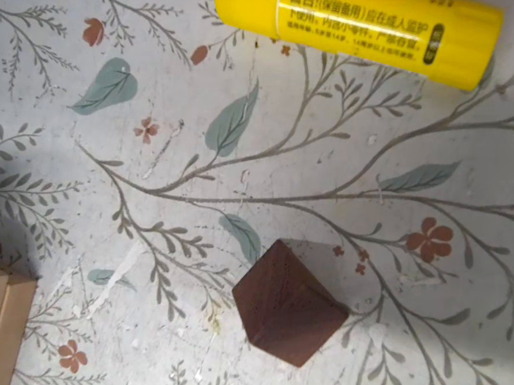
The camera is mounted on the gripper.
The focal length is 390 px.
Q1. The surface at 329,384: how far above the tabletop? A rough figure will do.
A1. around 0 cm

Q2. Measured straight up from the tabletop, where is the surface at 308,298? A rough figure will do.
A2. around 2 cm

